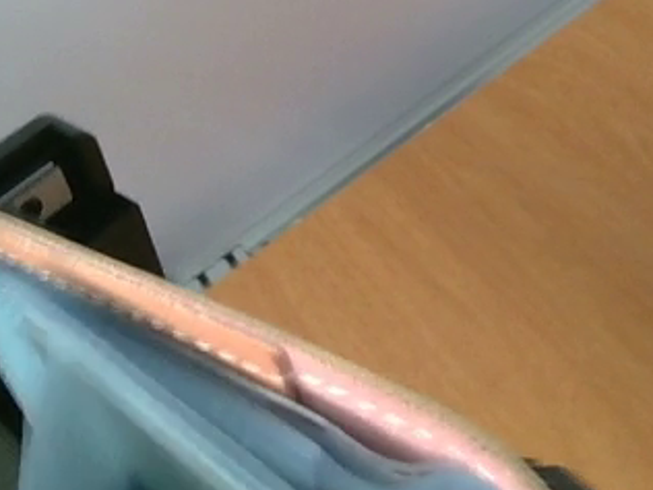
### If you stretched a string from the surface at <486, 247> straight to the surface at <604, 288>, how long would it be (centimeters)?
9.1 centimeters

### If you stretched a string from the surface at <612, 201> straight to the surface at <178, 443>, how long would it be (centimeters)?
54.4 centimeters

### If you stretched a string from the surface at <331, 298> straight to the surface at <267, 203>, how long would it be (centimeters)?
15.8 centimeters

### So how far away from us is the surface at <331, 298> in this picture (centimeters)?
62.7 centimeters

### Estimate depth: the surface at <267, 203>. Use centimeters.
75.1 centimeters

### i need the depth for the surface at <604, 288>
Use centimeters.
54.3 centimeters

